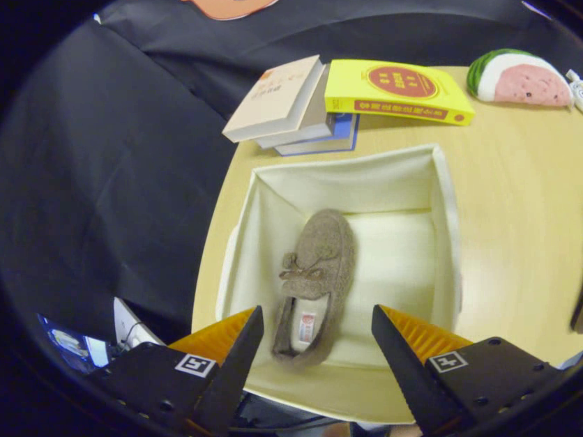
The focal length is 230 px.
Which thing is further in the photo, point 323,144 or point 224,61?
point 224,61

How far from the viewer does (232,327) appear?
0.113m

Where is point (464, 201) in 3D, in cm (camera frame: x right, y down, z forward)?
(23.6, -2.6, 24.3)

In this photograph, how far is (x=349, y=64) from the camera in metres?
0.345

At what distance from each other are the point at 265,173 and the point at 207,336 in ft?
0.593

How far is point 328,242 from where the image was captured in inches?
10.07

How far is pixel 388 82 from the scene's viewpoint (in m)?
0.301

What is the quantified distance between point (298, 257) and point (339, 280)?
65 millimetres

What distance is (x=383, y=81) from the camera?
30.5cm

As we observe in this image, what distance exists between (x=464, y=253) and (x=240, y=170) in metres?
0.473

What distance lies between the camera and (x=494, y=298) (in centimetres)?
17.1

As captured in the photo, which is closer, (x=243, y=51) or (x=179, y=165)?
(x=243, y=51)

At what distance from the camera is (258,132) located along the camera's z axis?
0.385m

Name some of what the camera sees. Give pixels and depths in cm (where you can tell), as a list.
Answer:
- round wooden table [526,186]
- box [317,263]: 25.2 cm

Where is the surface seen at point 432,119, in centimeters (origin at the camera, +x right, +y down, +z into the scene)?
(23.7, -19.8, 29.6)

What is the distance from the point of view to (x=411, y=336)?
0.088 metres

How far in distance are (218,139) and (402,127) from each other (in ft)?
2.492

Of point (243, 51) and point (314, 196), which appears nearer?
point (314, 196)
